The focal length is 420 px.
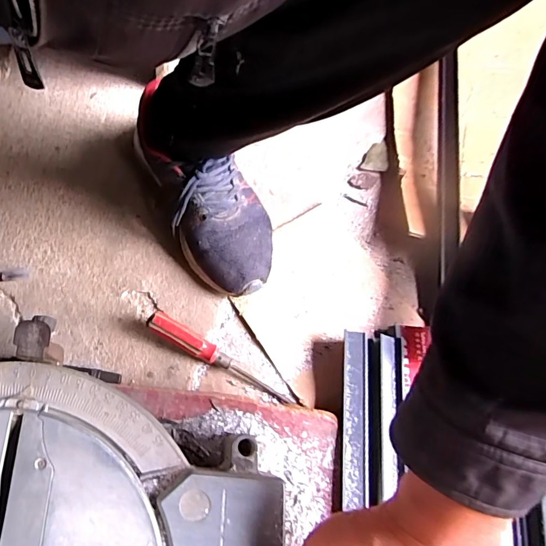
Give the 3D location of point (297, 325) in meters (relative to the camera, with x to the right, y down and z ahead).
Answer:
(0.025, 0.066, 0.531)

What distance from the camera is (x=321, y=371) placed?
20.05 inches

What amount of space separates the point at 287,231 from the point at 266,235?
4.8cm

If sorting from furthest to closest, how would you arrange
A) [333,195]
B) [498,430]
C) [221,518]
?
[333,195] → [221,518] → [498,430]

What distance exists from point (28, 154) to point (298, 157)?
37.3 centimetres

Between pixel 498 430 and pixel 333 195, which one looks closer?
pixel 498 430

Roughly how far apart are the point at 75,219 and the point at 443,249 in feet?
1.479

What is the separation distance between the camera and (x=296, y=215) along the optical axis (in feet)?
1.935

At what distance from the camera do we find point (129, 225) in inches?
21.21

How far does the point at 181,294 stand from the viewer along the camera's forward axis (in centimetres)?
51.1

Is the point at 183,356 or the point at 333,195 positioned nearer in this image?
the point at 183,356

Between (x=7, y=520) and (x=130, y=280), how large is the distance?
0.958ft

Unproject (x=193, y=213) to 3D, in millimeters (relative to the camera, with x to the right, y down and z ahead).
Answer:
(-94, -67, 492)

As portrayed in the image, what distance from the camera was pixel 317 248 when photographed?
0.581 meters

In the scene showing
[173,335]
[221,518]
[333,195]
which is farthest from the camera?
[333,195]

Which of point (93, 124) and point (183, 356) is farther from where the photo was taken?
point (93, 124)

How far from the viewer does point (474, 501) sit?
0.847 feet

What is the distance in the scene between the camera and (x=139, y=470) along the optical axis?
0.348 m

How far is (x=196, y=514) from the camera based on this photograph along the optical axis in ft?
1.080

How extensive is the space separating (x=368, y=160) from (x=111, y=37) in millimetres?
531

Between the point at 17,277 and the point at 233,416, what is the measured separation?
1.018 ft

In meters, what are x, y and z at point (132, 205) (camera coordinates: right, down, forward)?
(-0.187, -0.088, 0.552)

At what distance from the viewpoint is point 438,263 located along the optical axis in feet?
1.808
